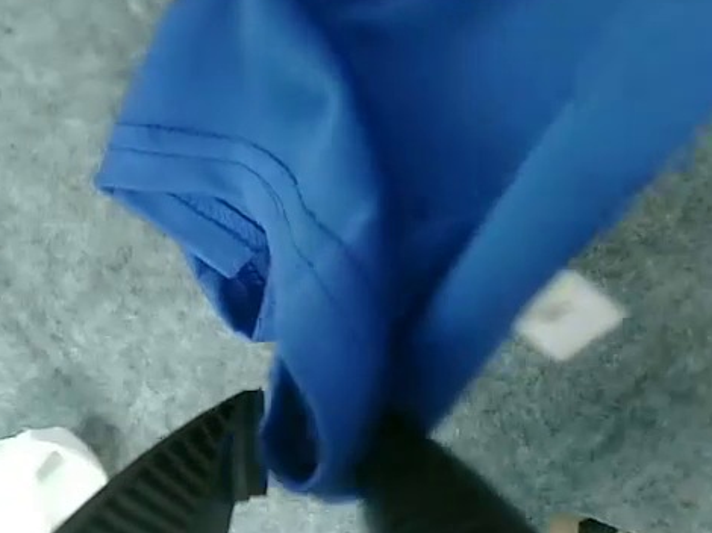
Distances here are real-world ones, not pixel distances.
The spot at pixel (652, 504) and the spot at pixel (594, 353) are 5.5 centimeters apart.
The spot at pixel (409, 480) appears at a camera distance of 10.7 centimeters.
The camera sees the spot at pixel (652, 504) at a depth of 22.4 centimeters.
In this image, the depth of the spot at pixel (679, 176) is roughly 20.3 centimeters.
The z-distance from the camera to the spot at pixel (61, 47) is 19.7 centimeters.
